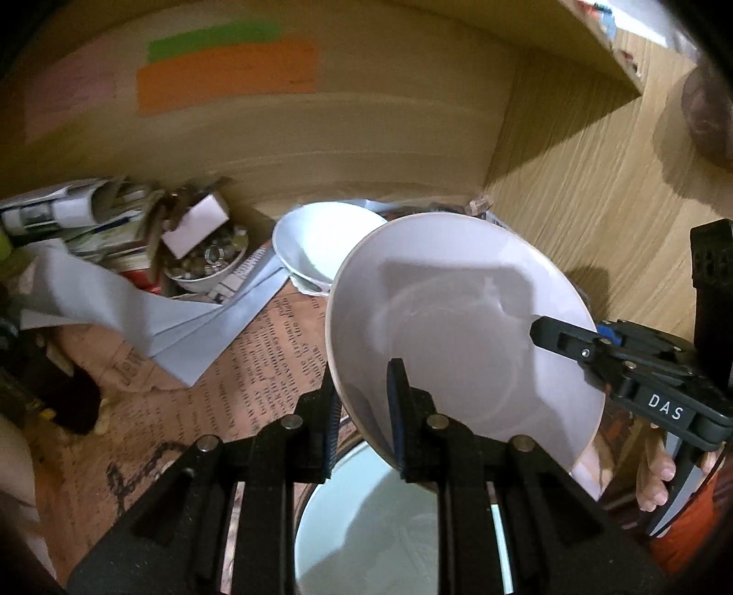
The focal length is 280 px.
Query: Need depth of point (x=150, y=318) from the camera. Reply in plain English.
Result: I'd estimate 8.7 inches.
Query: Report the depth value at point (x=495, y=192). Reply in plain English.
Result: About 17.3 inches.
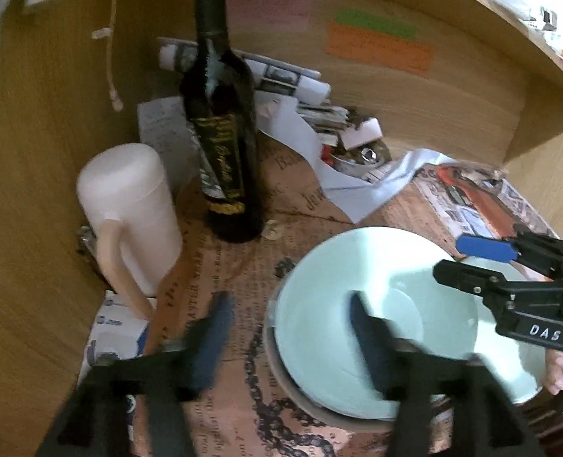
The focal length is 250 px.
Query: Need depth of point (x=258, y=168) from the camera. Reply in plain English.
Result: I'd estimate 10.6 inches.
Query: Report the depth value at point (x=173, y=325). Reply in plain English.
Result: About 8.5 inches.
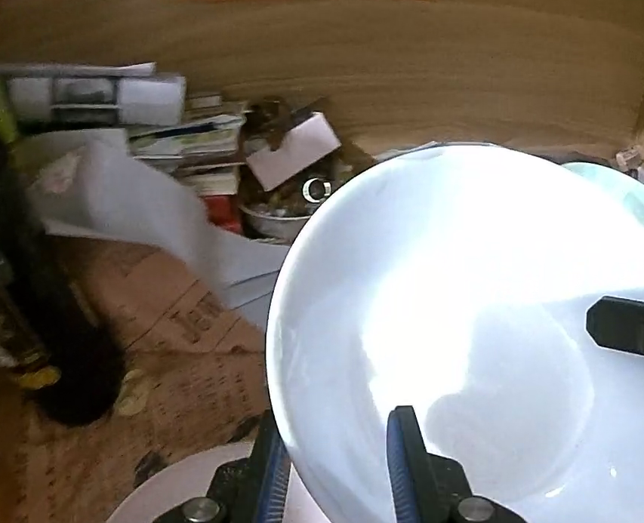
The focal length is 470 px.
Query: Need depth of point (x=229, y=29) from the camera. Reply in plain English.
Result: I'd estimate 13.9 inches.
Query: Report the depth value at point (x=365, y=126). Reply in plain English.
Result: About 17.4 inches.
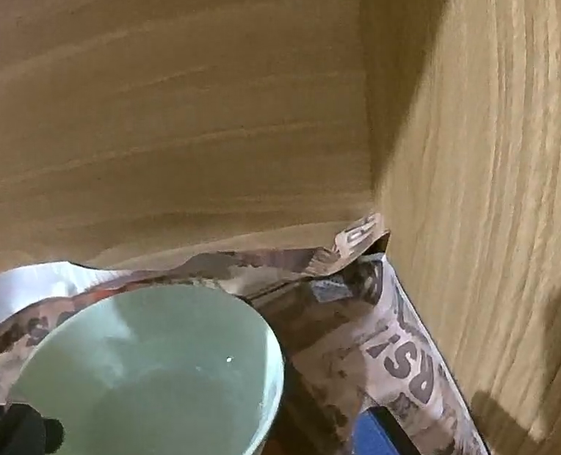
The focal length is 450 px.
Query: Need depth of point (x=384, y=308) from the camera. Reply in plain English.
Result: I'd estimate 12.0 inches.
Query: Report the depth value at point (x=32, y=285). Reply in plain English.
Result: About 12.6 inches.
